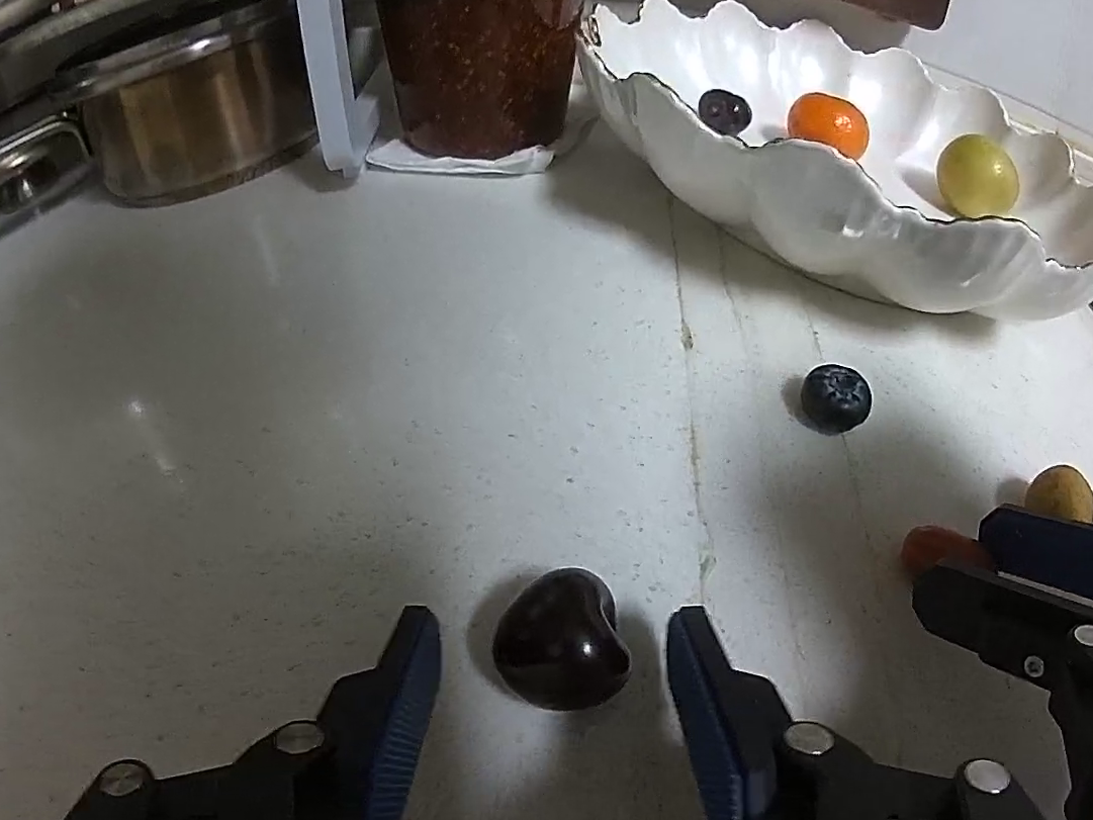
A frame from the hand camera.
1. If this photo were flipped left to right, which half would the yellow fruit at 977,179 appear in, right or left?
Left
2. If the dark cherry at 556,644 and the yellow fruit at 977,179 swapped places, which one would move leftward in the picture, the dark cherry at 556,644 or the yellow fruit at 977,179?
The yellow fruit
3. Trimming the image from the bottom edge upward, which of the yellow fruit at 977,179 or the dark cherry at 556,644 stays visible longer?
The yellow fruit
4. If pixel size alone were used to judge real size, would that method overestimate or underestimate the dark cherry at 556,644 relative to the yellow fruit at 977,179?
Overestimate
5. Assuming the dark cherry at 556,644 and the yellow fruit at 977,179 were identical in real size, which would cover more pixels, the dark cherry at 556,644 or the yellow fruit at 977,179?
The dark cherry
